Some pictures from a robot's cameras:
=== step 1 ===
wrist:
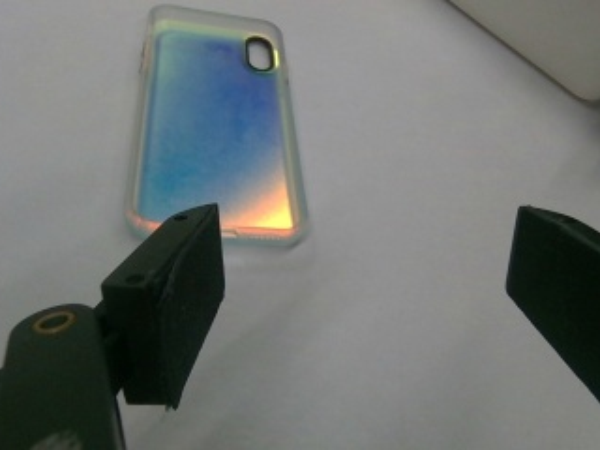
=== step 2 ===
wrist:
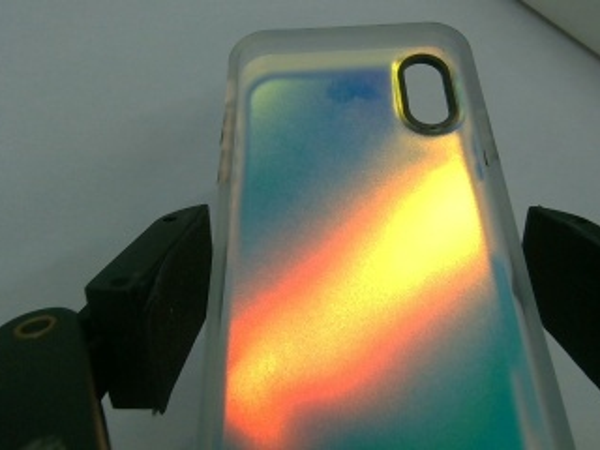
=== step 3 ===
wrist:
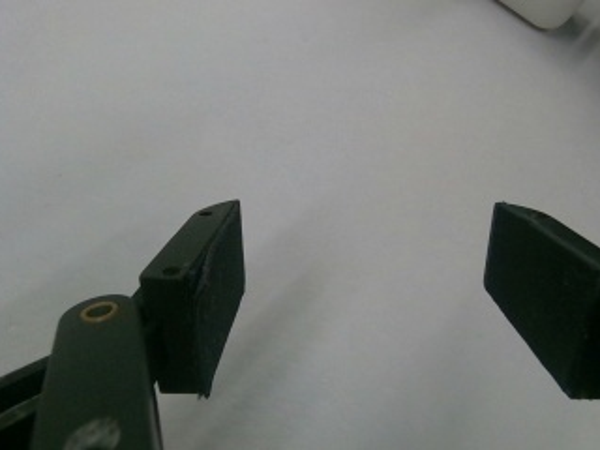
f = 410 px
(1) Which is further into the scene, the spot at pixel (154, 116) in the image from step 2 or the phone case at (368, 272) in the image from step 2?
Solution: the spot at pixel (154, 116) in the image from step 2
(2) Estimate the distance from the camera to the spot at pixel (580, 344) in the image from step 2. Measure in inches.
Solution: 3.1 inches
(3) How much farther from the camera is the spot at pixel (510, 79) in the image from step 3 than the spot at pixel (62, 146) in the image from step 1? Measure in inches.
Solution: 3.7 inches
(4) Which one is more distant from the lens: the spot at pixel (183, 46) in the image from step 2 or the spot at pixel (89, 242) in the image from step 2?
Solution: the spot at pixel (183, 46) in the image from step 2
